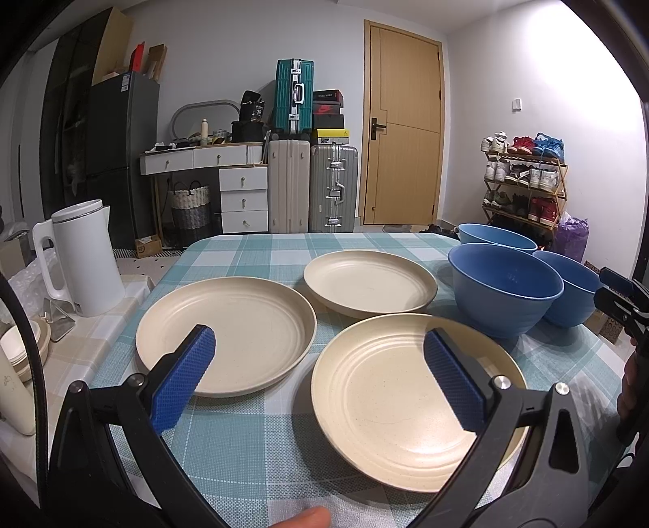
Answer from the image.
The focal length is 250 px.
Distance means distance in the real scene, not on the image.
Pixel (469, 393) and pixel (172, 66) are 366 cm apart.
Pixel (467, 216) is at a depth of 301 cm.
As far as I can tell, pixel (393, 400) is 22 cm from the camera.
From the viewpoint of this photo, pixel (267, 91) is 250 cm away.
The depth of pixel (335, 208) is 247 cm.
